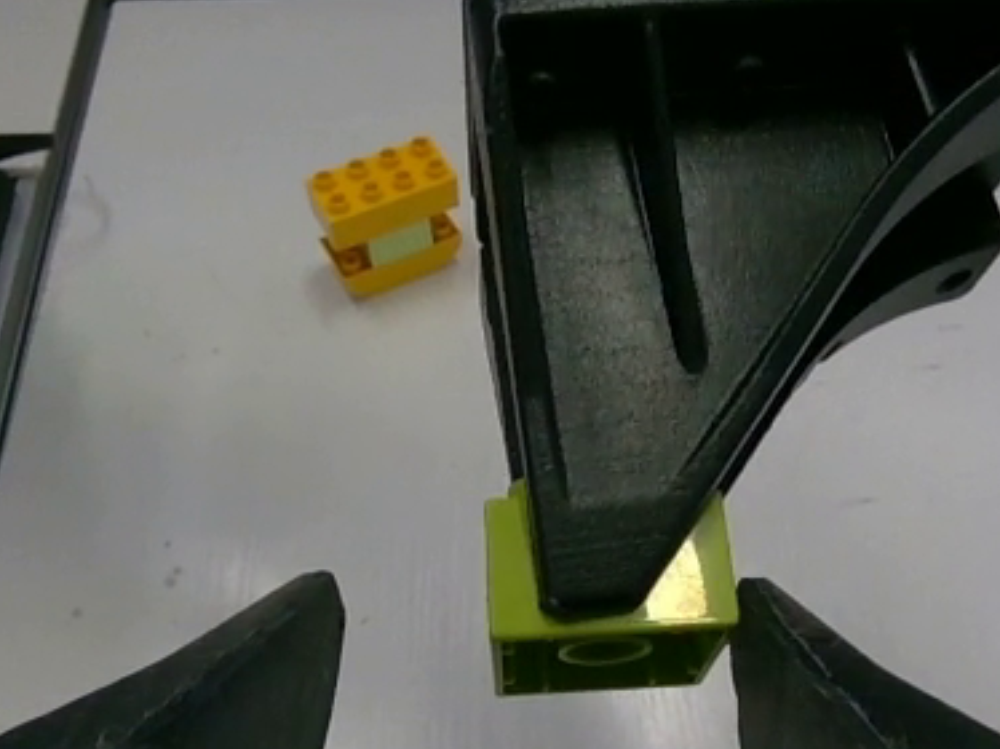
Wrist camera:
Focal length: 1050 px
To stack the yellow-green lego at [669, 640] on top of the yellow block at [367, 199], which way across the picture must the yellow-green lego at [669, 640] be moved, left or right?
Answer:
left
To put the yellow block at [367, 199] on the opposite side of the yellow-green lego at [669, 640] in the camera's view, should it be moved left or right?
Answer:
right
If the photo were read like a map with north at the top, which of the yellow block at [367, 199] or the yellow-green lego at [669, 640] would be further north?
Answer:
the yellow block
If this photo were flipped upside down, would the yellow-green lego at [669, 640] appear below the yellow block at [367, 199]?
Answer:
no
